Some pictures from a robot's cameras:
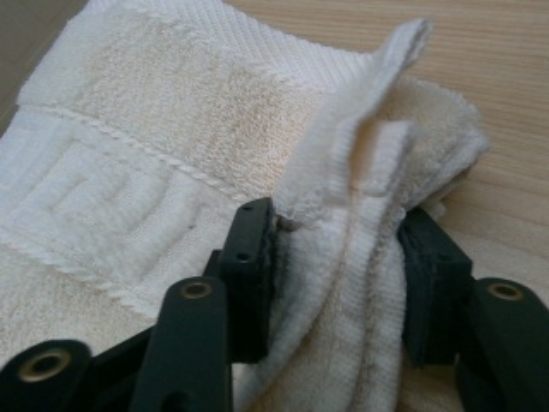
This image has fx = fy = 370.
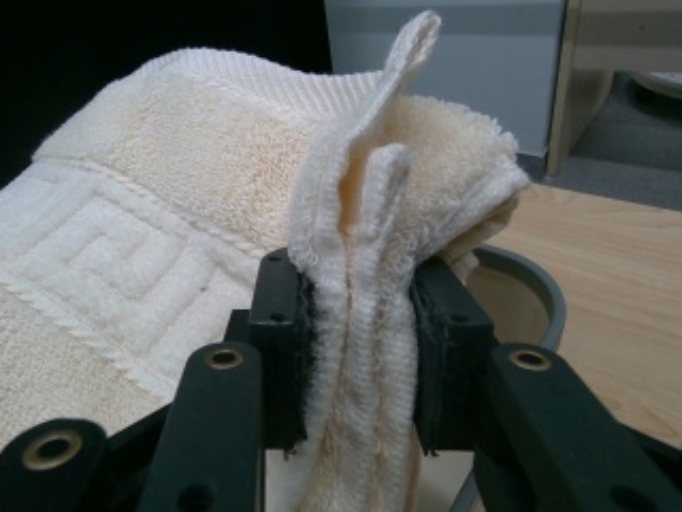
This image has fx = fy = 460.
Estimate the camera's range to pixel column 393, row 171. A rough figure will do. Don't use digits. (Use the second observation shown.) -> eight centimetres
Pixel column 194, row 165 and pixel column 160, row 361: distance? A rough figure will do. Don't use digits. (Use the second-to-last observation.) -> five centimetres
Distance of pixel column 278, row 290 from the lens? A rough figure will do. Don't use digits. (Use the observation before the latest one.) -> nine centimetres
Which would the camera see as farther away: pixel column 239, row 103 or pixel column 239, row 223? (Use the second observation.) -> pixel column 239, row 103
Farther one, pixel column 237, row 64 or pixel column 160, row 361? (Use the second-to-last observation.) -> pixel column 237, row 64
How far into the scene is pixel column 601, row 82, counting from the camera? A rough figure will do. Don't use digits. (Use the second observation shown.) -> one hundred fifty-three centimetres
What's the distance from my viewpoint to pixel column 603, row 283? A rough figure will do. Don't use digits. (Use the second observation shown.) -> thirty-two centimetres
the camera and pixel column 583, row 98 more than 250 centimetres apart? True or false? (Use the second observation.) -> false
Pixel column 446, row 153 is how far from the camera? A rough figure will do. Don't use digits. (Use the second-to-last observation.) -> nine centimetres
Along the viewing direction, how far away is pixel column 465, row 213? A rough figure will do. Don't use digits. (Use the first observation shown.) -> eleven centimetres
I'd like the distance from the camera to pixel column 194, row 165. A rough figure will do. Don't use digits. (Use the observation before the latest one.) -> ten centimetres
